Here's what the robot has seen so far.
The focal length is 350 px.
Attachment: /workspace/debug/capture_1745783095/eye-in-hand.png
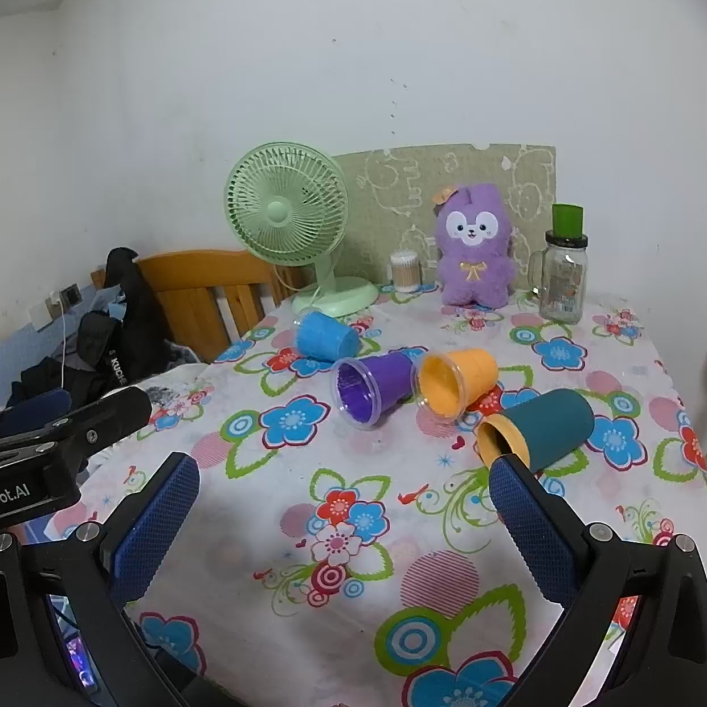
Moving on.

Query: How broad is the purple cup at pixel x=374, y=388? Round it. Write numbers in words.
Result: nine centimetres
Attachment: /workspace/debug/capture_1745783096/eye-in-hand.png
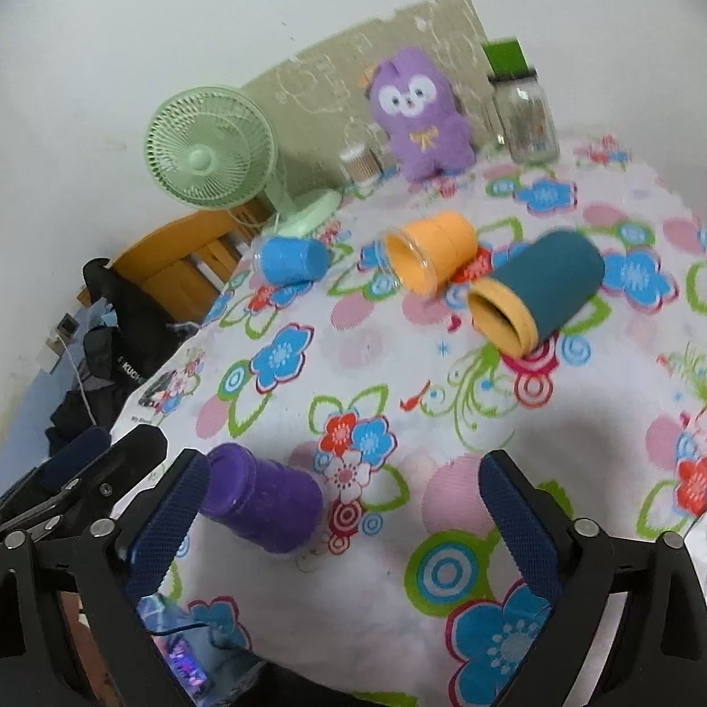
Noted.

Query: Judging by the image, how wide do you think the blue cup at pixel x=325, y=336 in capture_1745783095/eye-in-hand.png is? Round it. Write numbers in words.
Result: six centimetres
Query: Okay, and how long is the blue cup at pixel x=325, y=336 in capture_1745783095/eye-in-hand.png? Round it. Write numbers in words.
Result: nine centimetres
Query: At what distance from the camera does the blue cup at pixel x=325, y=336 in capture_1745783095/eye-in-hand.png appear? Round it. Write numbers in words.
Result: forty-eight centimetres
